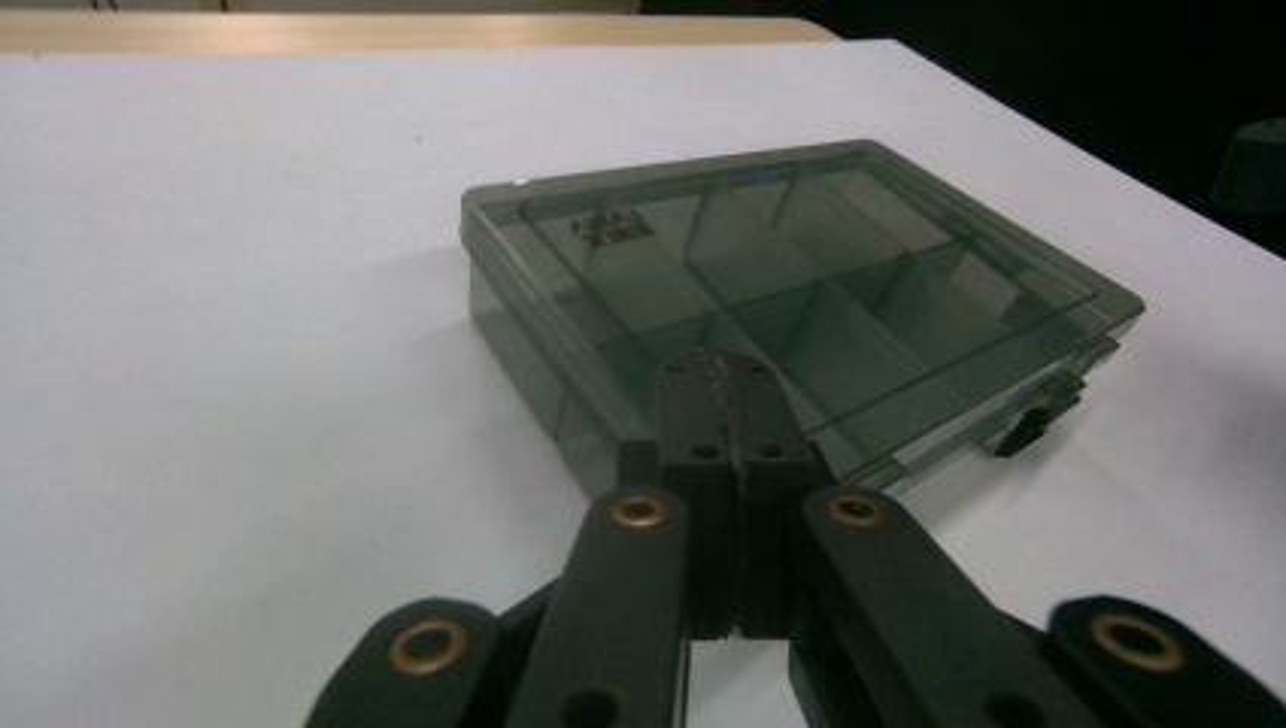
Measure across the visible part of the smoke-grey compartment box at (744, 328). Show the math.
True span ≈ 22.1 cm
Endpoints: (497, 357), (1118, 285)
Apparent span = √((1118 − 497)² + (357 − 285)²) = 625 px
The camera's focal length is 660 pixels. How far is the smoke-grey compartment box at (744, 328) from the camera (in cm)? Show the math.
Depth = focal length × true span ÷ apparent span = 660 × 22.1 ÷ 625 = 23.3 cm
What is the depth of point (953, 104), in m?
0.509
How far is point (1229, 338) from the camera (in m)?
0.344
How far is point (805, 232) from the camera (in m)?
0.249
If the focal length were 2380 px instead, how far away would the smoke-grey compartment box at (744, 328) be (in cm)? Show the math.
Depth = focal length × true span ÷ apparent span = 2380 × 22.1 ÷ 625 = 84.2 cm
